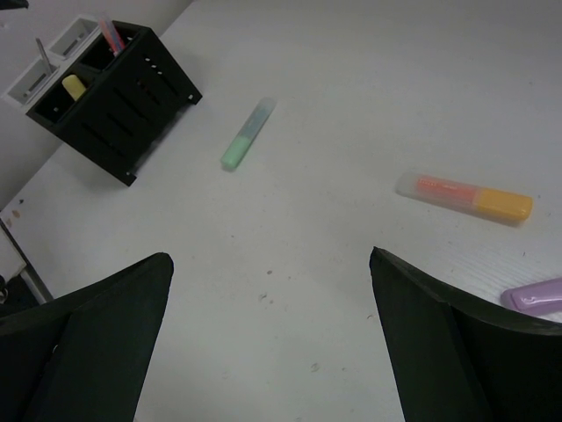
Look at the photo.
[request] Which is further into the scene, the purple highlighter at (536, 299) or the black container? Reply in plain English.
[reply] The black container is further away.
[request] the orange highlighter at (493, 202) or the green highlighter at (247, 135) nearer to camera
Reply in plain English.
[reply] It looks like the orange highlighter is nearer.
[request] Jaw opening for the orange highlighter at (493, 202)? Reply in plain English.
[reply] It measures about 2.4 cm.
